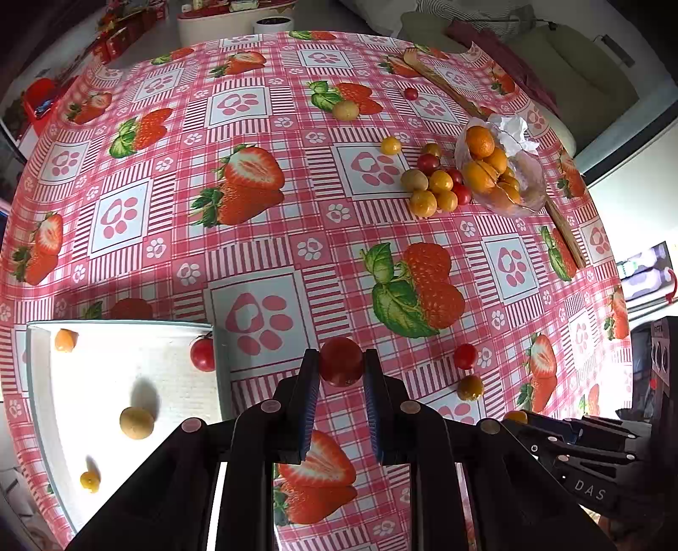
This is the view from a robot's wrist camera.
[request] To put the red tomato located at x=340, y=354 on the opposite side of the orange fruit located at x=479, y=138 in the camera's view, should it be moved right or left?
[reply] right
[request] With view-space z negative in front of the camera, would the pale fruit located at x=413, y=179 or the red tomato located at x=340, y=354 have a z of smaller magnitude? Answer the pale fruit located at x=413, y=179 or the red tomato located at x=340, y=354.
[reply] the red tomato
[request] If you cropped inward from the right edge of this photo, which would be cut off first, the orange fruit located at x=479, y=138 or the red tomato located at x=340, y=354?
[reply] the orange fruit
